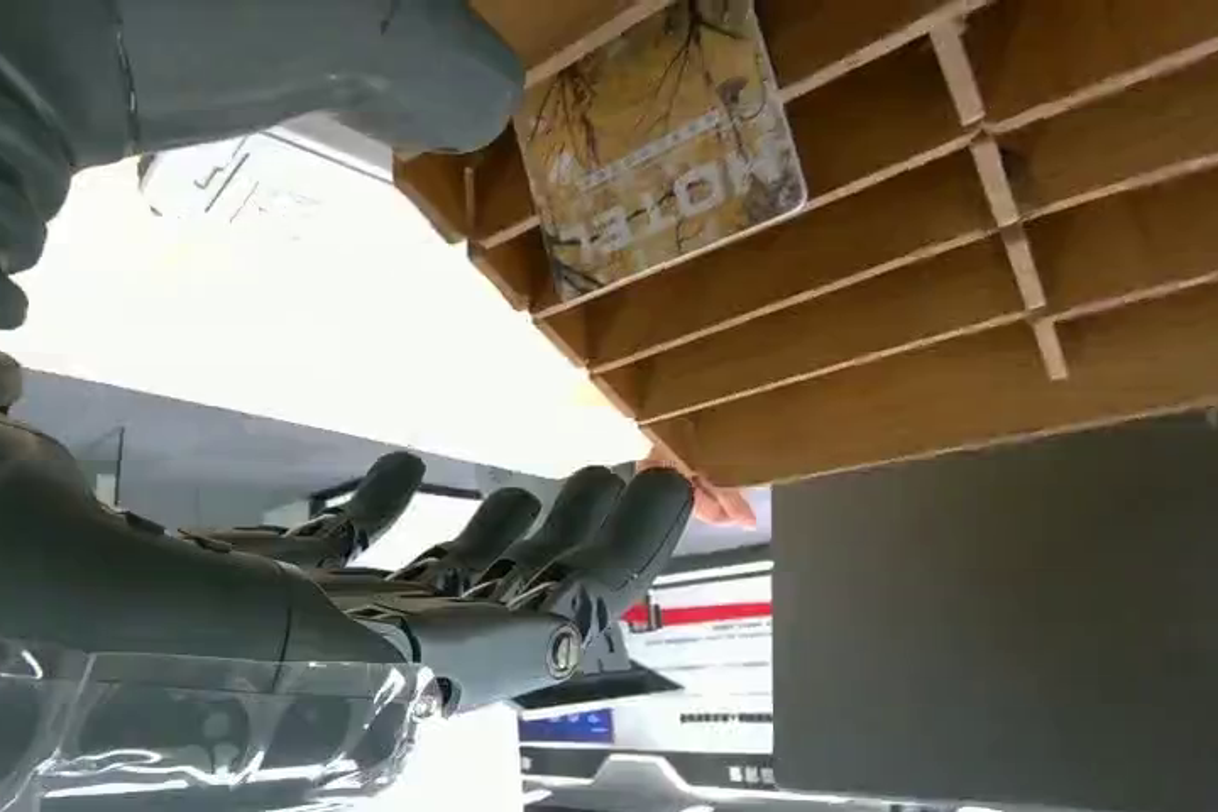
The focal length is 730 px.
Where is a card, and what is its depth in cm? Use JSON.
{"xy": [653, 142], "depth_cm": 13.9}
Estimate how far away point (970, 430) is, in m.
0.188
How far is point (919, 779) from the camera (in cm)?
23.5
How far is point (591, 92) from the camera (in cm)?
14.7
